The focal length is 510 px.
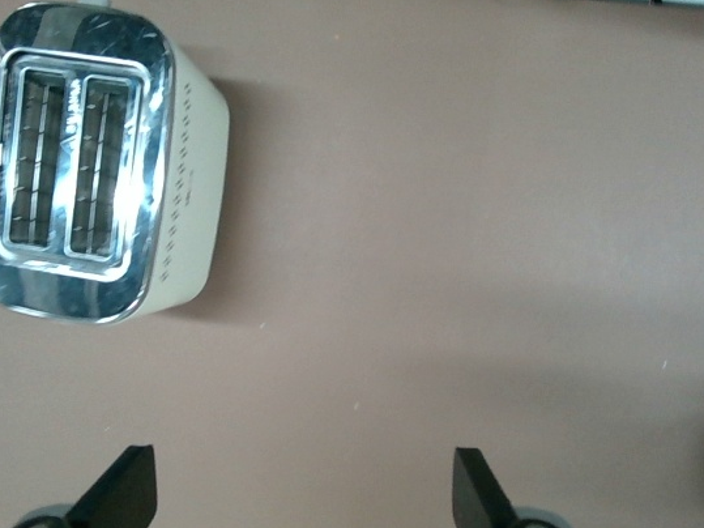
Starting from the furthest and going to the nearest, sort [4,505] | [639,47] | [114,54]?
[4,505], [639,47], [114,54]

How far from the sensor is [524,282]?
557 millimetres

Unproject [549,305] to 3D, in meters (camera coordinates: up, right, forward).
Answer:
(-0.045, 0.215, 0.557)

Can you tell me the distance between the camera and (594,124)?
0.55m

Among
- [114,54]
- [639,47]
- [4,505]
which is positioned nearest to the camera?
[114,54]

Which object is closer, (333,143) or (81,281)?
(81,281)

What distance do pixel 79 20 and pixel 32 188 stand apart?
0.14 metres

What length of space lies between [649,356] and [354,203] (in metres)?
0.36

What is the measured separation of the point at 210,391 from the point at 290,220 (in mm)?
217

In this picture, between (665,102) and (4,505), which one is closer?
(665,102)

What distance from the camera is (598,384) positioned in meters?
0.56

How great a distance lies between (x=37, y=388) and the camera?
580 millimetres

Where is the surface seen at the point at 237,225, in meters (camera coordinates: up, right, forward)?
(0.043, -0.129, 0.566)

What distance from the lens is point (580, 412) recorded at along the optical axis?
558 millimetres

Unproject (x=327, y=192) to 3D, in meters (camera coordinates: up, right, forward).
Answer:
(0.078, -0.028, 0.562)

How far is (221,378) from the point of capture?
57.1cm

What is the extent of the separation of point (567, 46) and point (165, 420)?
608 mm

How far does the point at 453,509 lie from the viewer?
0.15m

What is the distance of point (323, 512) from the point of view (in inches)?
22.47

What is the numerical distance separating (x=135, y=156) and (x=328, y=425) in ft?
1.15

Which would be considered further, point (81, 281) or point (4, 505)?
point (4, 505)

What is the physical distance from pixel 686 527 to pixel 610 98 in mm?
477

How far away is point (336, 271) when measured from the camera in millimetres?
564
